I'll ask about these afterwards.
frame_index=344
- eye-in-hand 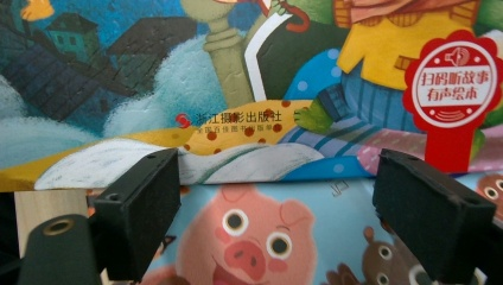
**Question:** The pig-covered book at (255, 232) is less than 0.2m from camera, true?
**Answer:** yep

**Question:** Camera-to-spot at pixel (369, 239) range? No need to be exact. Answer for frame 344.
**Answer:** about 0.09m

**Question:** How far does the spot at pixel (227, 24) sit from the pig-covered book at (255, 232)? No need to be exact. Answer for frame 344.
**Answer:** about 0.07m

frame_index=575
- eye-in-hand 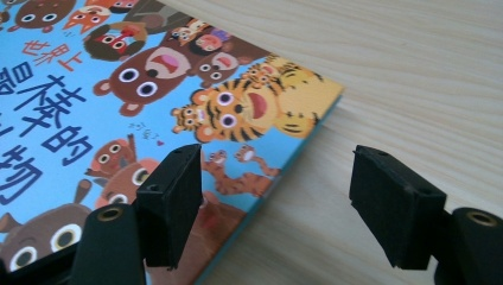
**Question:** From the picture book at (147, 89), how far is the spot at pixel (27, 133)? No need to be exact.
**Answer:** about 0.07m

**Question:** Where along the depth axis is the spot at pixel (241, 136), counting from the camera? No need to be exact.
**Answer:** about 0.13m

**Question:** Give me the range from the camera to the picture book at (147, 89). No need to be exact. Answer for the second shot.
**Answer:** about 0.15m

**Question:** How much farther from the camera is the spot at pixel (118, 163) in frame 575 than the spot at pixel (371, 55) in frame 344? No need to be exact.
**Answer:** 0.04m

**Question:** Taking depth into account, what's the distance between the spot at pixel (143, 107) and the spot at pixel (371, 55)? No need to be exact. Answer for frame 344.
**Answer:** about 0.08m

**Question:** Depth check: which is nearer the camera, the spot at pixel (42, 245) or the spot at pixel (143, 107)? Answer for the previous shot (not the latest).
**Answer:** the spot at pixel (42, 245)

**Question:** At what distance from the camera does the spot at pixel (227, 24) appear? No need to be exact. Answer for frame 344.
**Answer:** about 0.08m

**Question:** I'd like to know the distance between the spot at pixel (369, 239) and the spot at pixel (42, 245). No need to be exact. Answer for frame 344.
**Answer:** about 0.10m

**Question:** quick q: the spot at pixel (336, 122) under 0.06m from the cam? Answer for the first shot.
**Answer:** nope

